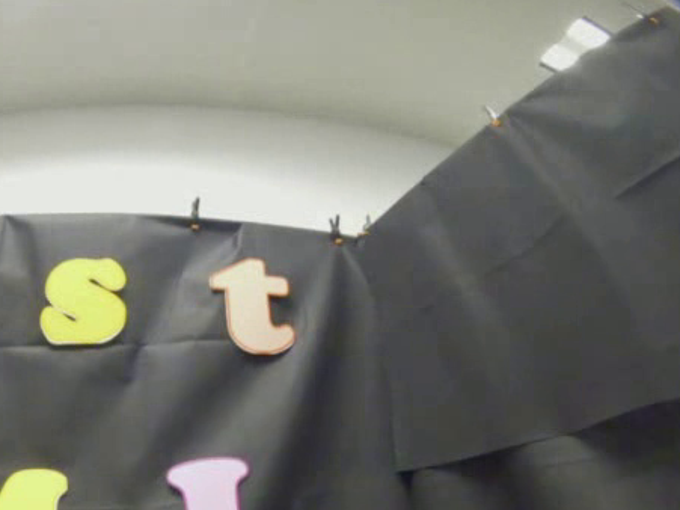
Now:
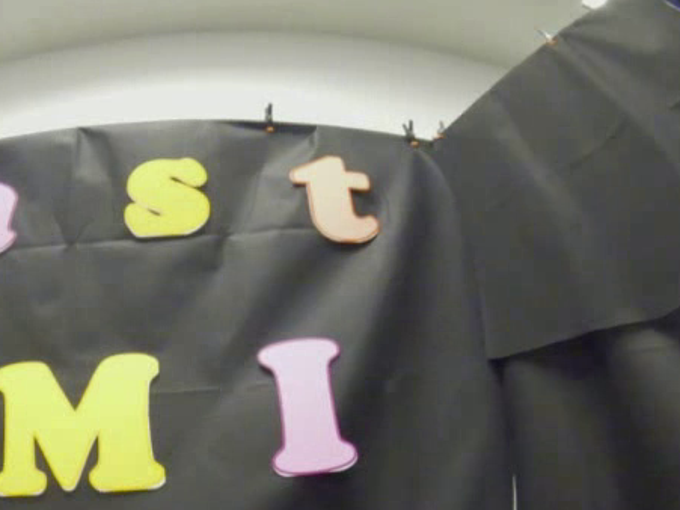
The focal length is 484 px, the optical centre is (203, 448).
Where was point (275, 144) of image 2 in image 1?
[198, 243]
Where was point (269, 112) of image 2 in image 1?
[196, 207]
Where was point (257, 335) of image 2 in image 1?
[166, 453]
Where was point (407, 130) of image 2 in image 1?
[333, 226]
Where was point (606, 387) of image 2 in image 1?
[516, 500]
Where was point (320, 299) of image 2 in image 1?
[232, 415]
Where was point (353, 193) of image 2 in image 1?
[271, 300]
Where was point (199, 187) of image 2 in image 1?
[117, 292]
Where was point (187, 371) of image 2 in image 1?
[96, 489]
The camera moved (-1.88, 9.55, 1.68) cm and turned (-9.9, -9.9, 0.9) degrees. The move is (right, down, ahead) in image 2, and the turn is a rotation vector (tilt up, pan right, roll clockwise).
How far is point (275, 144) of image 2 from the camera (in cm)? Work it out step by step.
Match in image 1: (198, 243)
Lens distortion: too large to triangulate
Estimated depth ≈ 97.9 cm
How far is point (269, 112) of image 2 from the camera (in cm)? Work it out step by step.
Match in image 1: (196, 207)
Lens distortion: too large to triangulate
Estimated depth ≈ 95.8 cm
